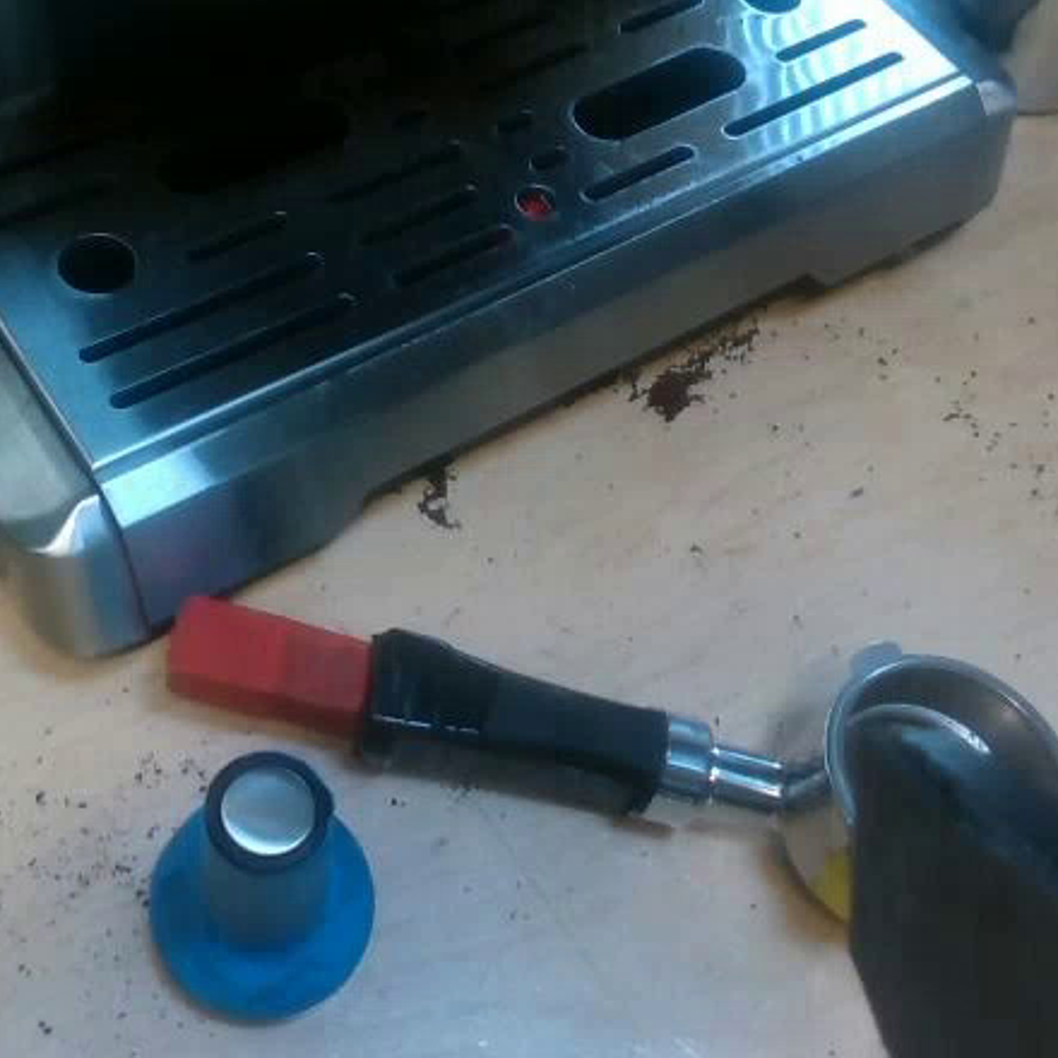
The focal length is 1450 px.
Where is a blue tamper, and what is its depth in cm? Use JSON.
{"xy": [263, 883], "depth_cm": 28.0}
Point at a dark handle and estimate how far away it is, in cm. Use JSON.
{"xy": [434, 696], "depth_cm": 33.7}
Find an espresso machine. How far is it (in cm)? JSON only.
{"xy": [205, 215], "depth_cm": 37.2}
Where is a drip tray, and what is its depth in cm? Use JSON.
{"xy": [455, 186], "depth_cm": 38.5}
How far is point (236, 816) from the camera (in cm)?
27.9
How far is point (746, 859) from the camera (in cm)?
35.4
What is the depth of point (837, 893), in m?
0.33
